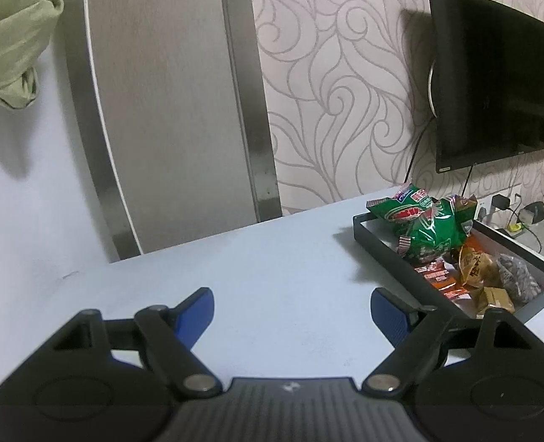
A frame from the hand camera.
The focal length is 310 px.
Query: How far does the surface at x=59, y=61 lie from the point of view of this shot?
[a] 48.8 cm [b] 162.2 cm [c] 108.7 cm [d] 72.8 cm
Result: [a] 48.8 cm
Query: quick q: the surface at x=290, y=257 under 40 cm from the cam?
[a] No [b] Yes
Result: [a] No
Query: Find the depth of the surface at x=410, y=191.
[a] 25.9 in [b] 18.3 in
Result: [b] 18.3 in
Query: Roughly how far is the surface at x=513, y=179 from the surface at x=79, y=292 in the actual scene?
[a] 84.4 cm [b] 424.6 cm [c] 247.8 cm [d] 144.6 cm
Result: [d] 144.6 cm
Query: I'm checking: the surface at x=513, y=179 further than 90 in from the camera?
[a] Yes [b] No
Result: [b] No
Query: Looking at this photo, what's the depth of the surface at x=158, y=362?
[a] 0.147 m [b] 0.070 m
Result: [b] 0.070 m
